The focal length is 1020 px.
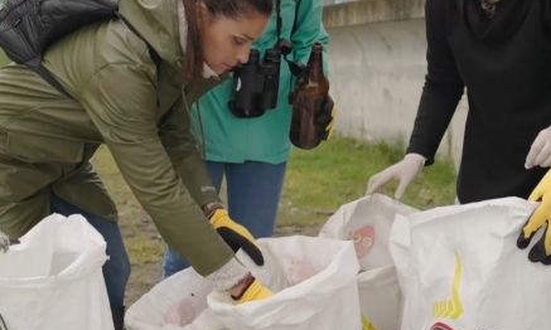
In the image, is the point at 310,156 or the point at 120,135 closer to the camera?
the point at 120,135

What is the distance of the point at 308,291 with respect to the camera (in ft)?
8.42

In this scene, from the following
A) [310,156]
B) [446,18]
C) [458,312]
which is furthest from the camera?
[310,156]

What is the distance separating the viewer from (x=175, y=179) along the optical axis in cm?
267

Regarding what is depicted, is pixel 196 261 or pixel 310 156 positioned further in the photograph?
pixel 310 156

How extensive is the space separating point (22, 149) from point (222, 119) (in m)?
0.72

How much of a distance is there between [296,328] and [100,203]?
33.5 inches

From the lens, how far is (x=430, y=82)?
3147 mm

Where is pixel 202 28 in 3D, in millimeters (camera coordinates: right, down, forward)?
(-184, -345, 2572)

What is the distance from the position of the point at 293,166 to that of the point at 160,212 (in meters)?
5.58

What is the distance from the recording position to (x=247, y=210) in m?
3.43

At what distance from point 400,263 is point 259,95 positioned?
781mm

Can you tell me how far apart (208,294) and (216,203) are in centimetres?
27

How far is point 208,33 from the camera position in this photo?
2.58m

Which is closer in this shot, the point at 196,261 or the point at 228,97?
the point at 196,261

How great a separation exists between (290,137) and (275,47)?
0.32 metres

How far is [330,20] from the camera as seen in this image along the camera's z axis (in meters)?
8.51

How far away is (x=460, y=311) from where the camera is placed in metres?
2.46

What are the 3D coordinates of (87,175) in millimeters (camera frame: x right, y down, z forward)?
(-572, 32, 3139)

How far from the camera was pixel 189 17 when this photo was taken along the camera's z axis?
257cm

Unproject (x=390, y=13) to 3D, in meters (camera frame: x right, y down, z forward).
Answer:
(0.86, -1.14, 7.64)

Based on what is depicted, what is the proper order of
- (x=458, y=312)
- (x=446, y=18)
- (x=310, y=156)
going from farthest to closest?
(x=310, y=156), (x=446, y=18), (x=458, y=312)

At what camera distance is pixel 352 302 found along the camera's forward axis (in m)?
2.69
